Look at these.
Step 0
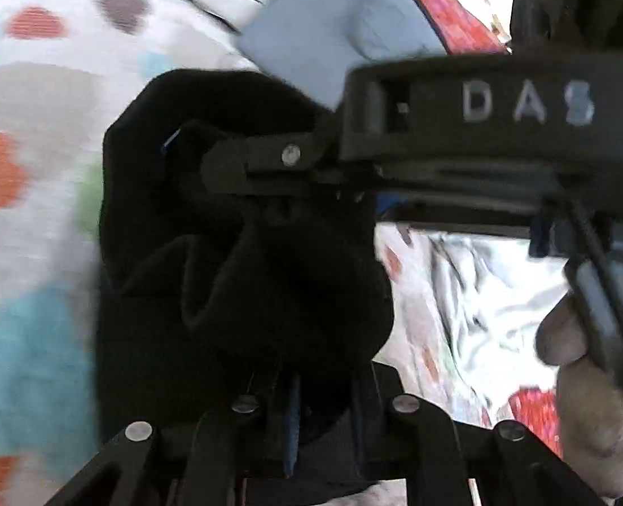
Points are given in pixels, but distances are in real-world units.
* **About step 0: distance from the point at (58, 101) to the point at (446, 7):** 0.608 m.
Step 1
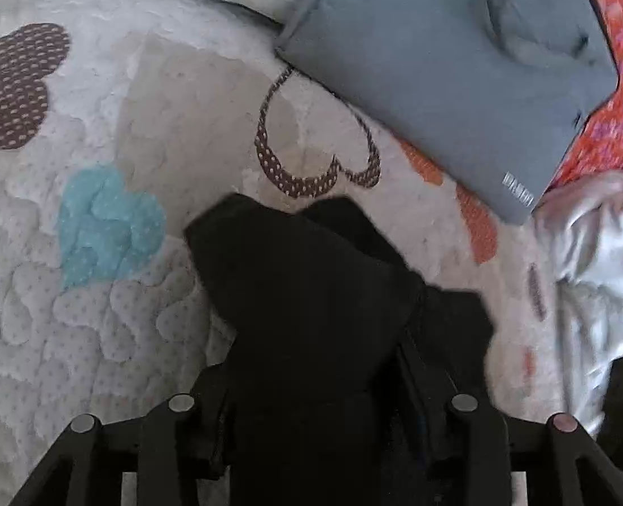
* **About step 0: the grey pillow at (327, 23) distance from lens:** 0.438 m.
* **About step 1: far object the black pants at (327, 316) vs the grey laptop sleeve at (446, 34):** The grey laptop sleeve.
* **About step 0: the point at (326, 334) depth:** 0.104 m.
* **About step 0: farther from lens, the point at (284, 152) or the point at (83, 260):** The point at (83, 260).
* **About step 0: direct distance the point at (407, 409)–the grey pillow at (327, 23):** 0.525 m.
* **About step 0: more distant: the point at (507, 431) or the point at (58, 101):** The point at (58, 101).
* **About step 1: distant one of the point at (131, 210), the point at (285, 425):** The point at (131, 210).
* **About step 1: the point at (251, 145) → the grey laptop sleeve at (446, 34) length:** 0.191 m.
